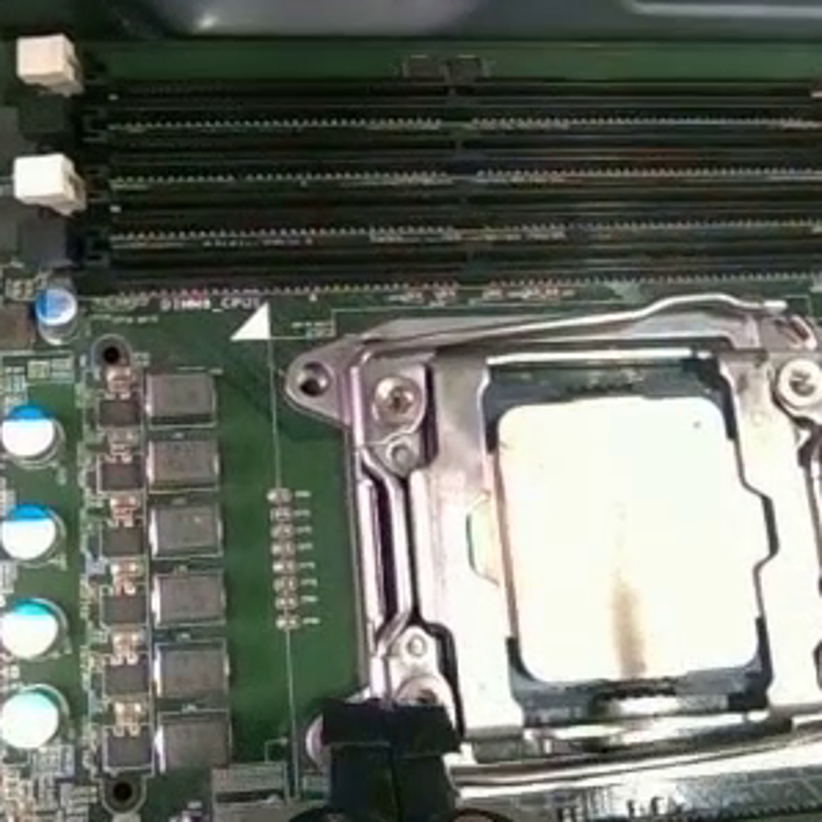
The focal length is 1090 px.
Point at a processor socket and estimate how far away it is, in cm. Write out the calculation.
Pixel: (608, 530)
Edge pixels: (587, 316), (632, 772)
Size in the image = √((632 - 587)² + (772 - 316)²) = 458 px
Real size ≈ 7.4 cm
Depth = focal length × real size / size in the image = 1090 × 7.4 / 458 = 17.6 cm
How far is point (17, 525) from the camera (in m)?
0.161
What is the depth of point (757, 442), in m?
0.181
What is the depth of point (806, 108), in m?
0.201
